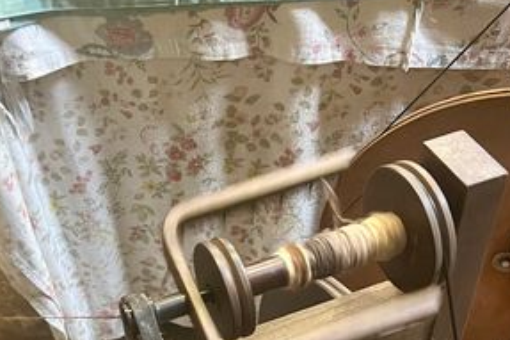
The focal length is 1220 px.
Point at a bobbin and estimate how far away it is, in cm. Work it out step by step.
Location: (329, 251)
Opposite edges: (203, 296), (450, 212)
Apparent size = √((450 − 203)² + (296 − 212)²) = 261 px
True size ≈ 17.1 cm
Distance = focal length × true size / apparent size = 1220 × 17.1 / 261 = 79.9 cm
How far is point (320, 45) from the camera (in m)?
1.249
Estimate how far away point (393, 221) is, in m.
0.812
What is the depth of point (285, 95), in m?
1.327
